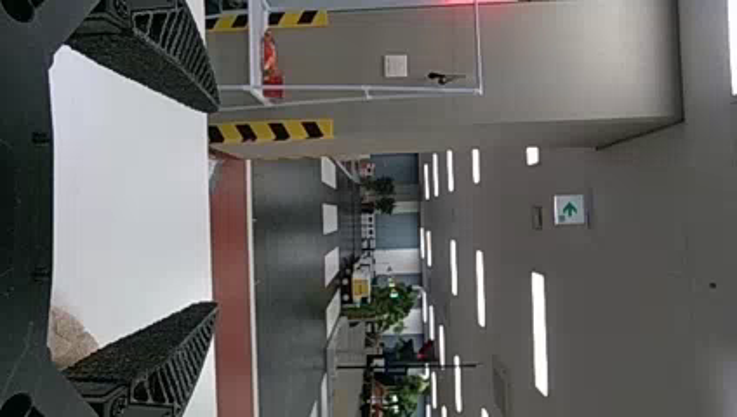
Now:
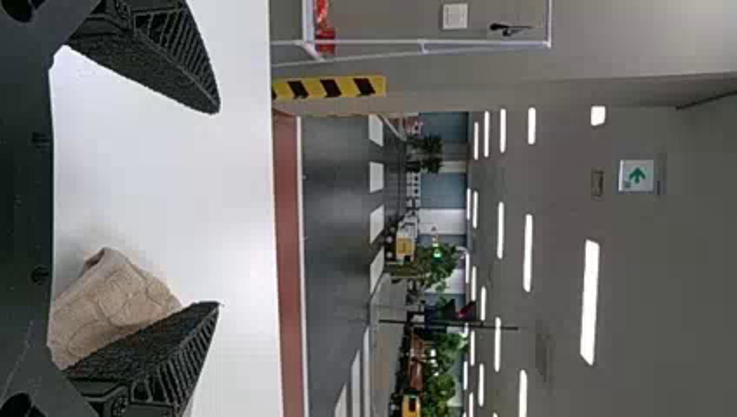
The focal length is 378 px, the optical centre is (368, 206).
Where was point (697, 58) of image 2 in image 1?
[605, 105]
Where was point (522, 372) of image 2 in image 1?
[483, 411]
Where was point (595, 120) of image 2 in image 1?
[530, 160]
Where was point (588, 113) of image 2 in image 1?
[524, 154]
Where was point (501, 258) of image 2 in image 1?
[456, 294]
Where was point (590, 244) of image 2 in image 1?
[535, 276]
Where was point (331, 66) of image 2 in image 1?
[279, 111]
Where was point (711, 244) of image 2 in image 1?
[637, 269]
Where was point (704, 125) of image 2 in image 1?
[620, 163]
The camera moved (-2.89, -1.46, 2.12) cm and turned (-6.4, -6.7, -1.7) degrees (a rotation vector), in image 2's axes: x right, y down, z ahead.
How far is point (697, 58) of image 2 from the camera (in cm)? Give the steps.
In image 1: (605, 105)
Lens distortion: small
Without the rotation = (605, 105) rotated by (6.4, 6.7, 1.7) degrees = (687, 56)
Shift in x = 687 − 697 = -10 px
Pixels from centre = 687 − 368 = 319 px
Depth = (focal length × move right − pixels from centre × move ahead) ÷ shift = (378 × (-2.89) − 319 × 2.12) ÷ (-10) = (-1092.42 − 676.28) ÷ (-10) = -1768.7 ÷ (-10) = 176.9 cm
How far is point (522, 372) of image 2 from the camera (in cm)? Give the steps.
In image 1: (483, 411)
Lens distortion: small
Without the rotation = (483, 411) rotated by (6.4, 6.7, 1.7) degrees = (520, 370)
Shift in x = 520 − 522 = -2 px, too small to triangulate
Depth by eye ≈ 643.0 cm
